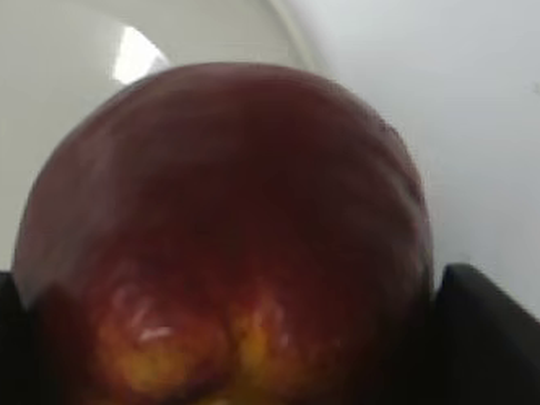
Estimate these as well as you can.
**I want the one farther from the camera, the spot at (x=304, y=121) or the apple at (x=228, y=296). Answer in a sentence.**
Comparing the spot at (x=304, y=121) with the apple at (x=228, y=296), the object at greater depth is the spot at (x=304, y=121).

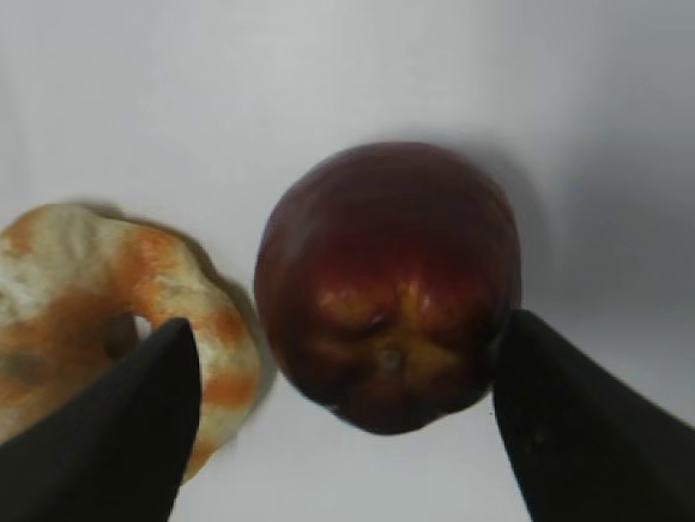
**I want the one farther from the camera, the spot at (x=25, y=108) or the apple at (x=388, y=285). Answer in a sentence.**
Comparing the spot at (x=25, y=108) with the apple at (x=388, y=285), the object at greater depth is the spot at (x=25, y=108).

